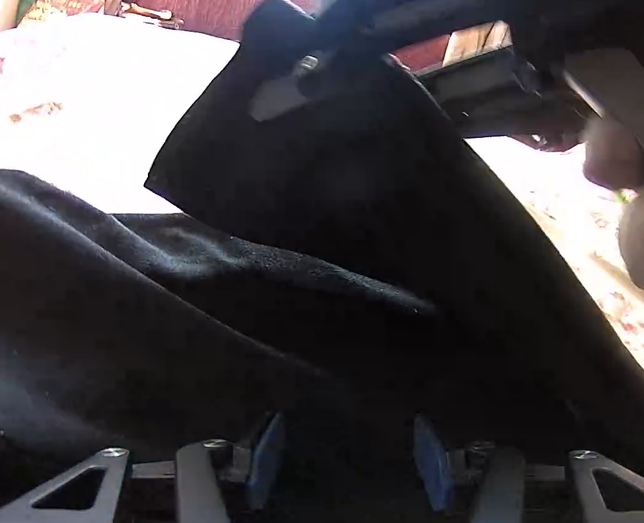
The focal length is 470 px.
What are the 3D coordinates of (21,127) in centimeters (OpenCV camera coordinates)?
(-29.8, -14.2, 37.9)

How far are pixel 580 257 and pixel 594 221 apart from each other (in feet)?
0.889

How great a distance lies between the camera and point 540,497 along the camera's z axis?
0.080 metres

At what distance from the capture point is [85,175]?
33.5 centimetres

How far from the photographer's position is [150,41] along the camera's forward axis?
3.108 feet

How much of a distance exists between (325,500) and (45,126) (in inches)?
16.88

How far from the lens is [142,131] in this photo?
0.427 m

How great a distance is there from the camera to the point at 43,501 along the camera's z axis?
0.222ft

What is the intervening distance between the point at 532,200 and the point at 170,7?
6.269ft

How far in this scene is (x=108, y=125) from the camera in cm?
42.2

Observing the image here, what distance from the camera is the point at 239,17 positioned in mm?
1948

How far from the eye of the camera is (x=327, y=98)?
0.176m

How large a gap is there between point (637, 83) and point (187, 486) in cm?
14.0

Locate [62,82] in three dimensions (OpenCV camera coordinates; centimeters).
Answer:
(-36.9, -26.6, 55.3)

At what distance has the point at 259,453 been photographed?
0.344 ft

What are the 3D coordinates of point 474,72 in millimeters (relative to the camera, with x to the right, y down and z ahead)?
(59, -76, 166)
